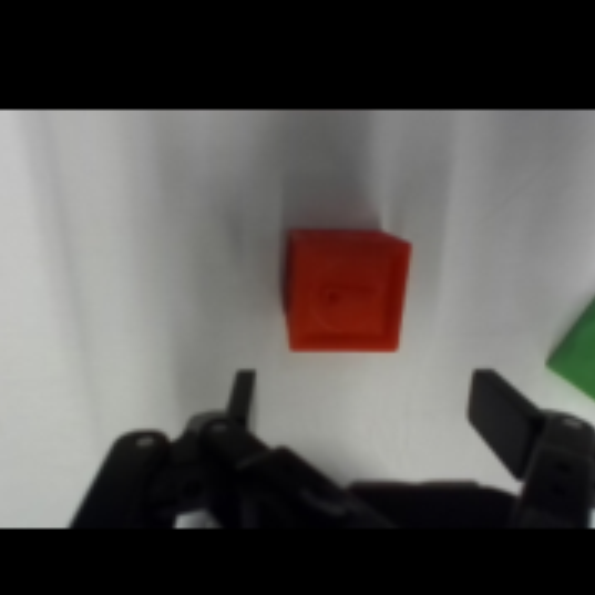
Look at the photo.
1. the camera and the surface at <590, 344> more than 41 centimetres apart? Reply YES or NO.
NO
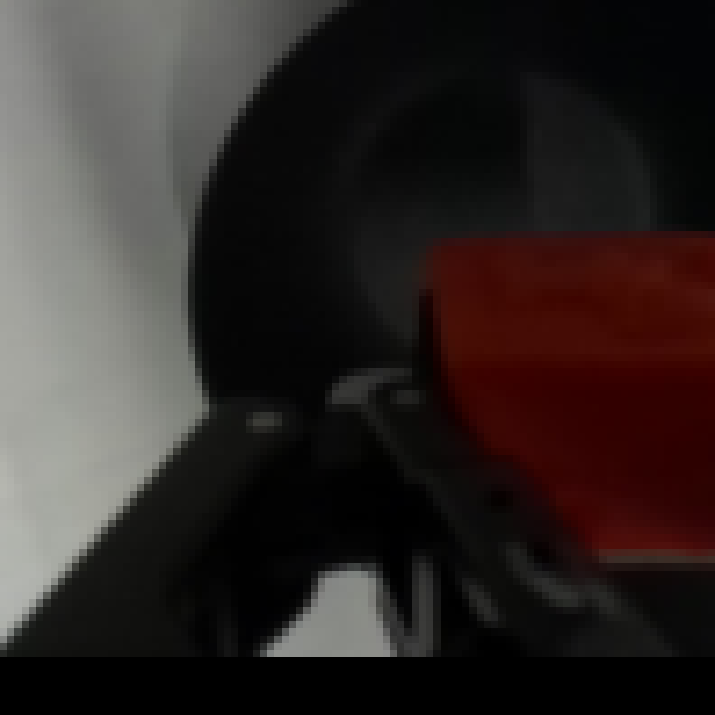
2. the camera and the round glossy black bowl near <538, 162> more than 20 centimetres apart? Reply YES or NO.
YES
